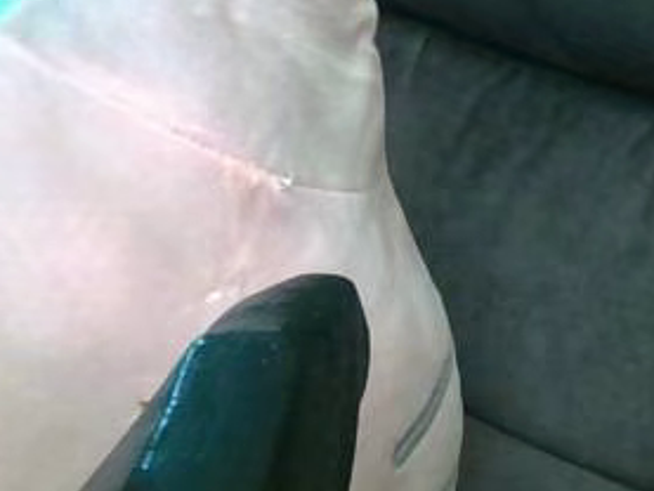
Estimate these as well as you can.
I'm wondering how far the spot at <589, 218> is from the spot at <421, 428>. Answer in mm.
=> 156
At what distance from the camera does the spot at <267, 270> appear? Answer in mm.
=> 314
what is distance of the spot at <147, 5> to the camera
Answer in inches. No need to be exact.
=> 12
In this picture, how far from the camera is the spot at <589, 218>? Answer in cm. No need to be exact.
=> 47
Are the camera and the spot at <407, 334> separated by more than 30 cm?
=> Yes
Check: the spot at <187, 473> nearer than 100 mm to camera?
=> Yes
